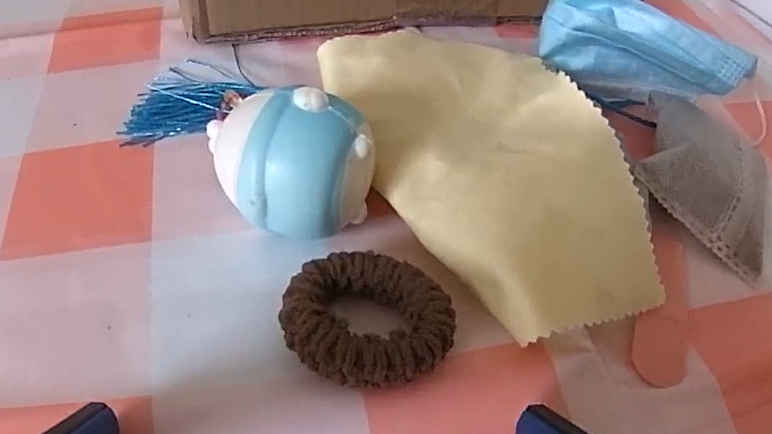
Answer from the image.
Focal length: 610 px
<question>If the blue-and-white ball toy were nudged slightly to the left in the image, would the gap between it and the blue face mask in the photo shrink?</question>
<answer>no</answer>
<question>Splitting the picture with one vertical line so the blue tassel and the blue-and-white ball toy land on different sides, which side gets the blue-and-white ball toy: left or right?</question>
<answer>right</answer>
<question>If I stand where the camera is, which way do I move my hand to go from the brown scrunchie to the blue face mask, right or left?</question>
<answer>right</answer>
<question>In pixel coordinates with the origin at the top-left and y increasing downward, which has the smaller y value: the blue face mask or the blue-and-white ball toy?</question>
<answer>the blue face mask</answer>
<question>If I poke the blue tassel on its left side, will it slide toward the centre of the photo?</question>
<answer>yes</answer>
